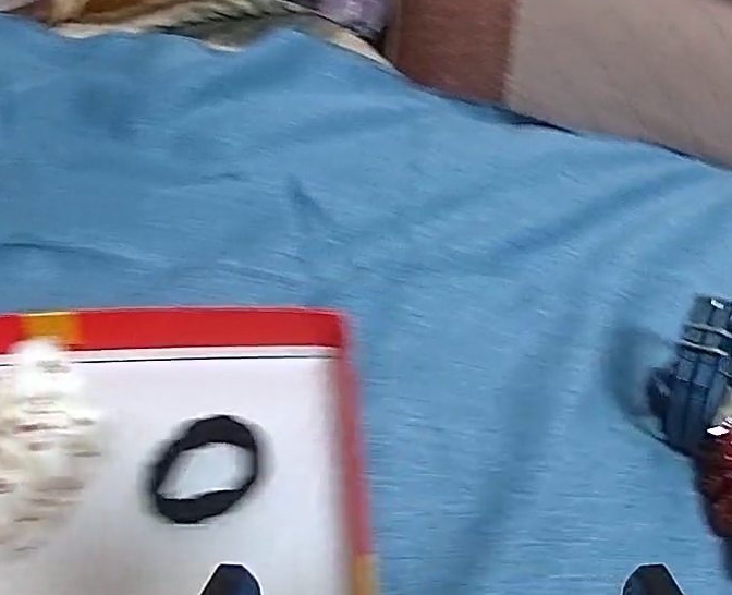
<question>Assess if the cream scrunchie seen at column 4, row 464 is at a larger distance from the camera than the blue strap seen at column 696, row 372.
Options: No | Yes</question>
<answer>No</answer>
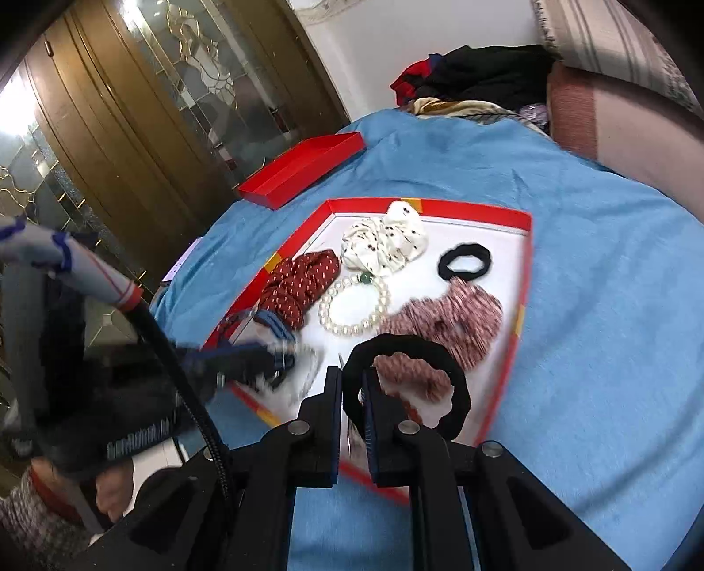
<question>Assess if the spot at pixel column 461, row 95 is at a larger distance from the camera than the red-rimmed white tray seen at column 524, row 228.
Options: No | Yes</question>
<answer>Yes</answer>
